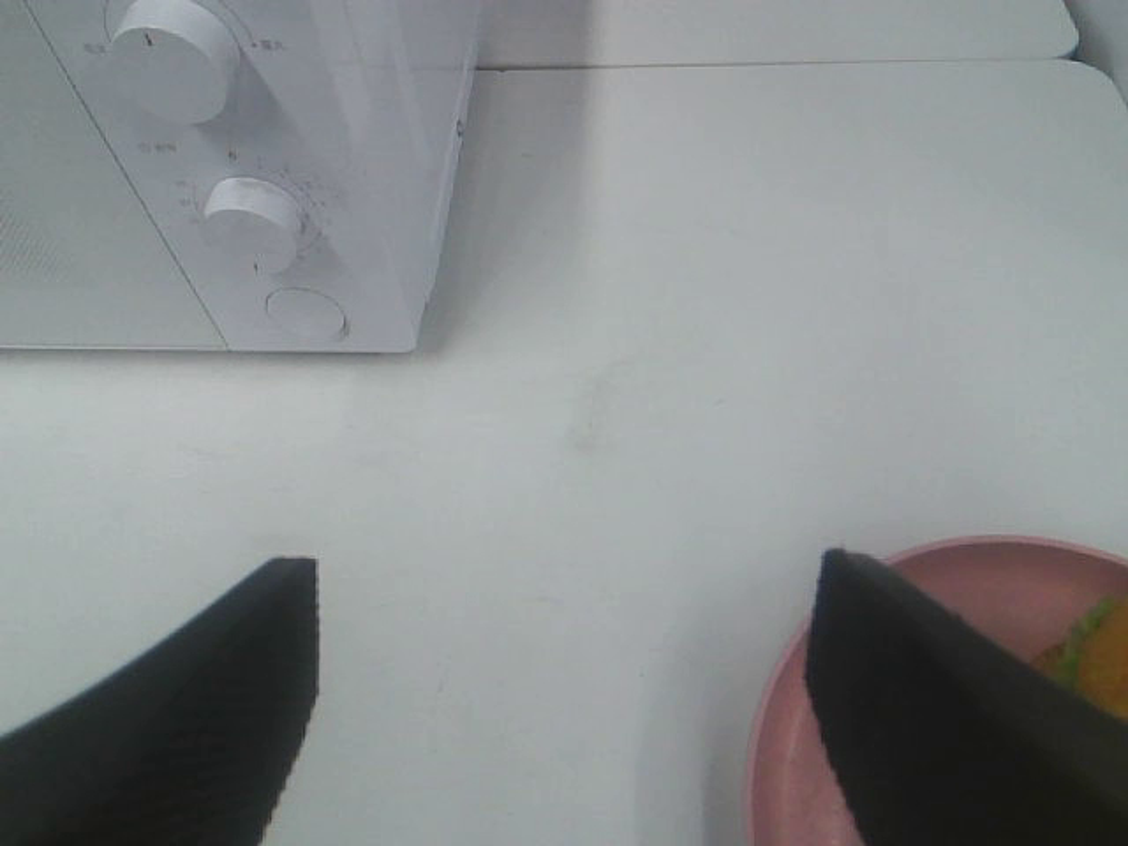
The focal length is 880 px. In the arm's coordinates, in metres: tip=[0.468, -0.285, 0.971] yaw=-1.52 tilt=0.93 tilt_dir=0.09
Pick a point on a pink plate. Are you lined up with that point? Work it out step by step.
Pink plate: pixel (1016, 580)
Where the gripper would land if it went straight down: (587, 820)
Offset right in the image ≈ 0.167 m
Offset up in the image ≈ 0.080 m
Image right, in the arm's axes = (cos(yaw), sin(yaw)) = (cos(-1.52), sin(-1.52)) = (0.051, -0.999)
Image up, in the arm's axes = (-sin(yaw), cos(yaw)) = (0.999, 0.051)
Move = offset right * image right + offset up * image up = 0.167 * (0.051, -0.999) + 0.080 * (0.999, 0.051) = (0.088, -0.163) m
New position = tip + move = (0.468, -0.285) + (0.088, -0.163) = (0.556, -0.448) m
Length of the move = sqrt(0.088^2 + (-0.163)^2) = 0.185 m
Lined up (within 0.02 m)? 0.185 >= 0.02, so no
